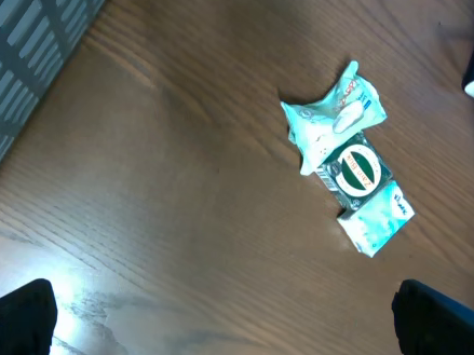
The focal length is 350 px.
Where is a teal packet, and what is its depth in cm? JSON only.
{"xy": [325, 121], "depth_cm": 35.1}
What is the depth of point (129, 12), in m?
0.343
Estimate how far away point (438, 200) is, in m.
0.430
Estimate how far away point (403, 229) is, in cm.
41.8
